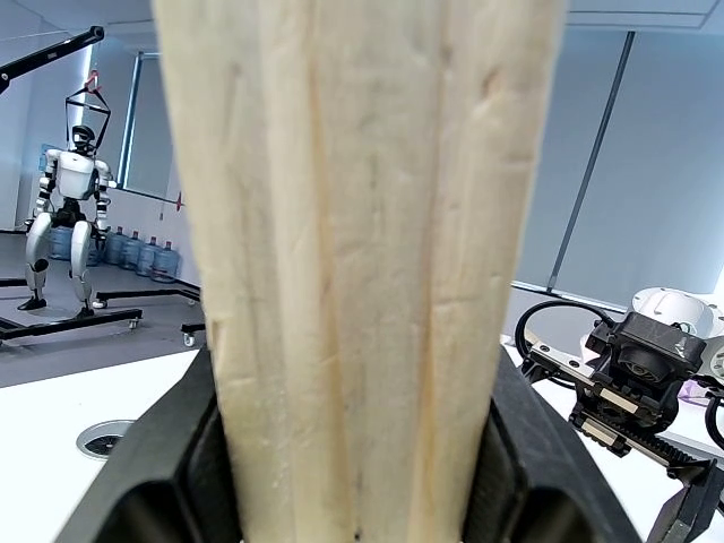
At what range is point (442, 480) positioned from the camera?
59 mm

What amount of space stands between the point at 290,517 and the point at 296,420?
2.0 centimetres

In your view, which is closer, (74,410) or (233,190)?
(233,190)

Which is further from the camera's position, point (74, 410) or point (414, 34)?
point (74, 410)

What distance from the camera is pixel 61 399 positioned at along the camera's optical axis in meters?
0.33

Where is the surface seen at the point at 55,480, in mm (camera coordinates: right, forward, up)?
(-216, 239, -130)

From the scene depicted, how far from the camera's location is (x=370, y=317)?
0.166ft

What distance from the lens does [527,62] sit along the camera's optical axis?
4.3 cm

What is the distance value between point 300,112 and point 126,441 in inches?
2.12

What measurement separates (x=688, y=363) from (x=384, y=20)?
26.9 cm

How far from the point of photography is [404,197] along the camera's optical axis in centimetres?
4.5

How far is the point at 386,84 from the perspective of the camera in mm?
42

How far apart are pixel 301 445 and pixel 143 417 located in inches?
1.03

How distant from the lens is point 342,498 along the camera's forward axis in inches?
2.36

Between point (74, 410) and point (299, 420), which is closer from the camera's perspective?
point (299, 420)

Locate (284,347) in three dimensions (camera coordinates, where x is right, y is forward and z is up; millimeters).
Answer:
(-12, 53, -8)

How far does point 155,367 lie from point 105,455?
17.0cm

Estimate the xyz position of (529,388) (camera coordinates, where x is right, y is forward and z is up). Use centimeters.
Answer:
(3.0, 6.2, -1.7)

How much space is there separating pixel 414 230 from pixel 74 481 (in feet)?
1.06

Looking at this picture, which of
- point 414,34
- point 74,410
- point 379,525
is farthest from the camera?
point 74,410

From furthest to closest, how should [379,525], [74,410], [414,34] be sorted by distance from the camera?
[74,410], [379,525], [414,34]

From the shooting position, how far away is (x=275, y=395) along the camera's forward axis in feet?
0.18

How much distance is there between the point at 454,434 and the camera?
5.7cm
